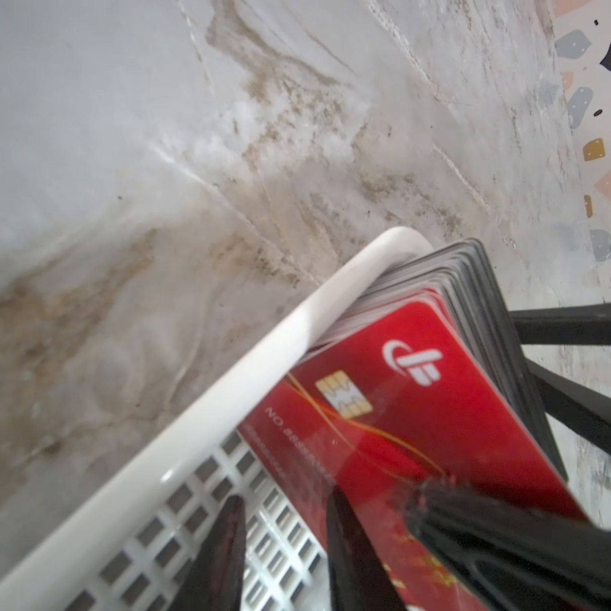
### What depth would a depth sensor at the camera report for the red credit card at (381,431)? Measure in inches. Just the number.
3

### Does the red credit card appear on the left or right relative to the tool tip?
right

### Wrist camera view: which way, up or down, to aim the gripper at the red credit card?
up

